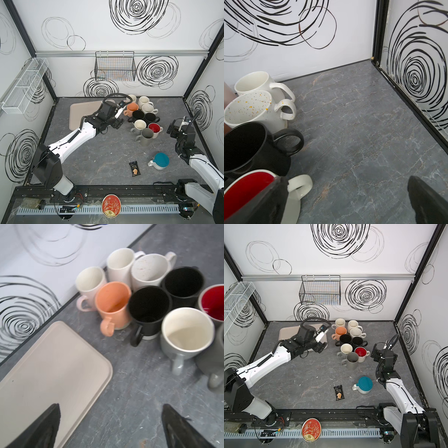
- Vertical direction from the tool axis to the red-lined mug seen at (245, 192) in wrist view: down
- end effector to the red-lined mug seen at (245, 192) axial (centimetres): 5.8
- the red-lined mug seen at (245, 192) left/right from fingers (centimetres): left: 15.5
